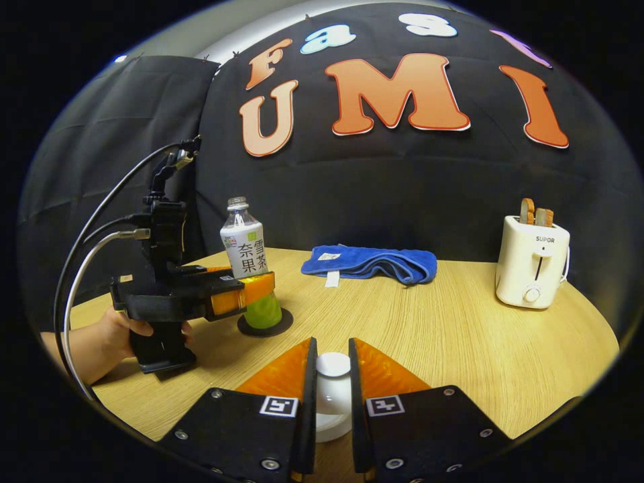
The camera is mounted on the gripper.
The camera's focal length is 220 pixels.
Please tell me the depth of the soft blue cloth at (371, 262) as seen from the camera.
44.8 cm
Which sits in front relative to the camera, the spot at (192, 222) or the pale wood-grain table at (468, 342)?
The pale wood-grain table at (468, 342)
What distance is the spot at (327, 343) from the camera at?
24.8 cm
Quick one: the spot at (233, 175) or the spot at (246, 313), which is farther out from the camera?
The spot at (233, 175)
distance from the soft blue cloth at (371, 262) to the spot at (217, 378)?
37.8 cm
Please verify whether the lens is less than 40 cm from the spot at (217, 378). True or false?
True
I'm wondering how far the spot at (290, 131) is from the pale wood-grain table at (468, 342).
70.1 cm
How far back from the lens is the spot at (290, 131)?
56.7 cm
